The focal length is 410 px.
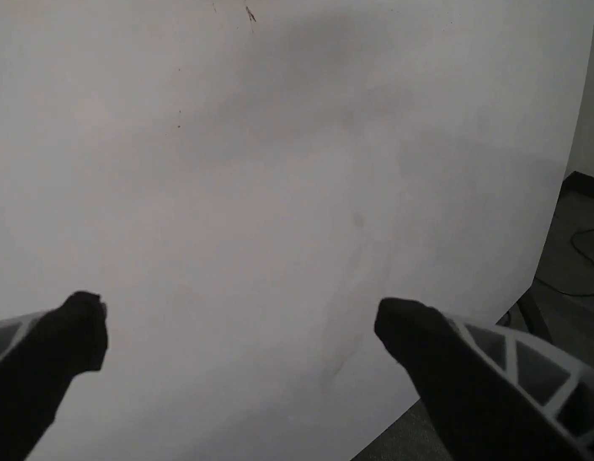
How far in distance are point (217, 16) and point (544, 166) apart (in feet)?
2.437

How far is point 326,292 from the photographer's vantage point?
469 mm

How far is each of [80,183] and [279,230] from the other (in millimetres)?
187

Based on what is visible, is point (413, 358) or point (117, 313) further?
point (117, 313)

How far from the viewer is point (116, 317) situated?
29.7 cm

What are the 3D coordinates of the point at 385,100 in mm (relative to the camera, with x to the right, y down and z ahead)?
(90, -127, 400)

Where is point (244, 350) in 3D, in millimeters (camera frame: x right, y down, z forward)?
(-51, 122, 416)

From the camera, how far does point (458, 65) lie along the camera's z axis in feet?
1.504

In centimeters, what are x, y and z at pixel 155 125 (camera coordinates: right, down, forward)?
(-9.2, -6.9, 25.7)

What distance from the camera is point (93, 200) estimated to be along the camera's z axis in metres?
0.248

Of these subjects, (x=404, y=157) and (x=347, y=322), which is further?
(x=347, y=322)

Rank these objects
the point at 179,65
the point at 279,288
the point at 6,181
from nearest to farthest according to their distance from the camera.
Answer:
the point at 6,181 → the point at 179,65 → the point at 279,288

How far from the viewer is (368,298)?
0.536 meters

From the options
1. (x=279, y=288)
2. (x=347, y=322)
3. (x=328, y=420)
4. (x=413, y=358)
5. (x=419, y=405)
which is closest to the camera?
(x=413, y=358)

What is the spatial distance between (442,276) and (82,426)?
0.534m

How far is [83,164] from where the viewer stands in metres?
0.235

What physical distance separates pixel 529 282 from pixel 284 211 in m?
0.900

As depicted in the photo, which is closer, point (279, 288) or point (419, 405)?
point (279, 288)

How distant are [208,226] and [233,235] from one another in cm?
2.9

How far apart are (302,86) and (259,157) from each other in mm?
67

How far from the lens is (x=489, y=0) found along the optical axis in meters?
0.451

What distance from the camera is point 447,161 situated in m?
0.525

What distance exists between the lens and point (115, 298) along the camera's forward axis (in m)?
0.291
